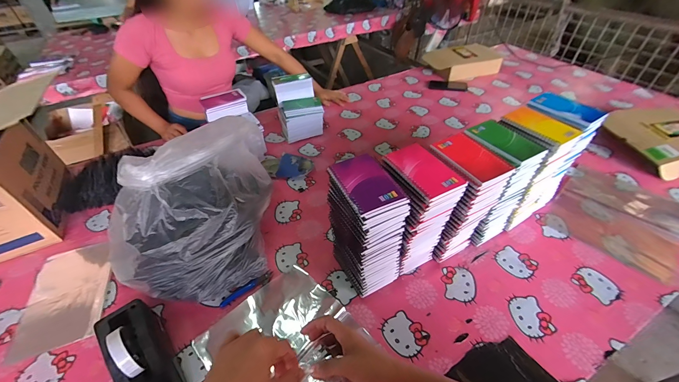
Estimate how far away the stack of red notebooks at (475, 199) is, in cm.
63.7
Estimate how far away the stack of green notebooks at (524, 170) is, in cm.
66.6
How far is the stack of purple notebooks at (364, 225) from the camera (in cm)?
58.7
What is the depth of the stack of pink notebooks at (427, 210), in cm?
60.5
